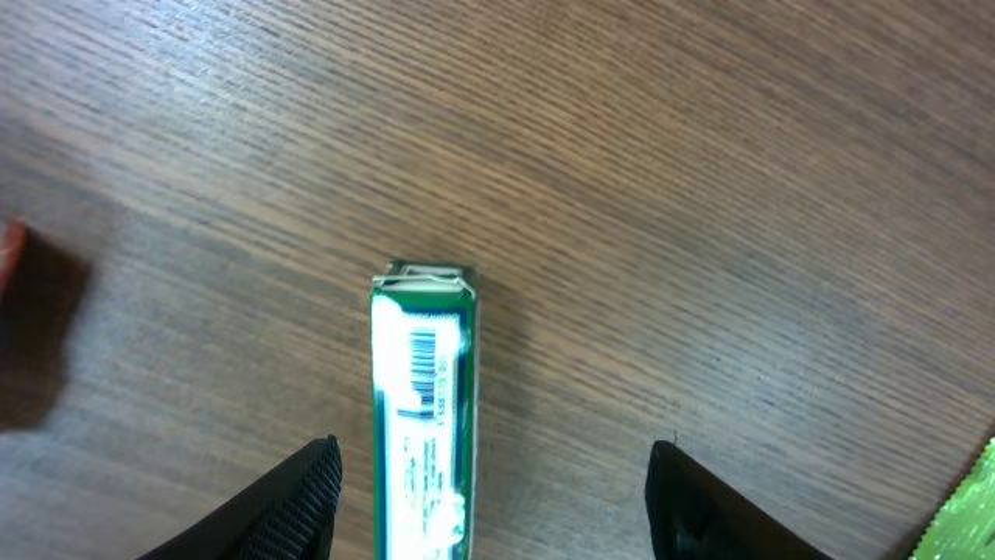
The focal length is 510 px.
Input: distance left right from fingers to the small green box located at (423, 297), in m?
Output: left 0.016m
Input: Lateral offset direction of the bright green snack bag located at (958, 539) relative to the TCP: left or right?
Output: right
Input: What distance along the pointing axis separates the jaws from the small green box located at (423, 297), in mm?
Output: 31mm
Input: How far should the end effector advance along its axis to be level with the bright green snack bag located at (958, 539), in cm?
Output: 5.2cm
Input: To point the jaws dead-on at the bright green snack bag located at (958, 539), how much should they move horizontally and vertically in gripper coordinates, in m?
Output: right 0.163m; down 0.085m
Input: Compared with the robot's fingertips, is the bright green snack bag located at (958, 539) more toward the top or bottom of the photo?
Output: bottom
